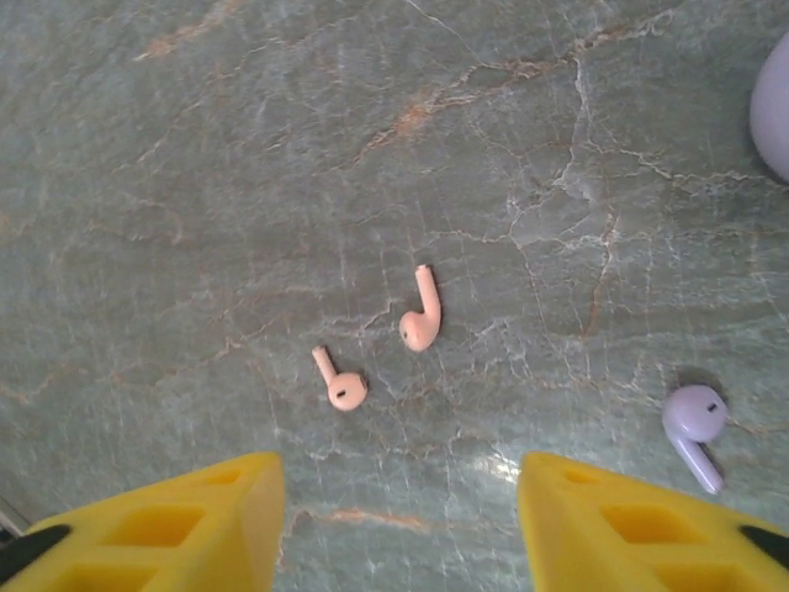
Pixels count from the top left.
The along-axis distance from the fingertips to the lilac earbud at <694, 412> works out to four centimetres.
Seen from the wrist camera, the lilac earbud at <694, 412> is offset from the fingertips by eight centimetres to the right.
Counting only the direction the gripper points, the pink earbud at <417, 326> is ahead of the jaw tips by nine centimetres.
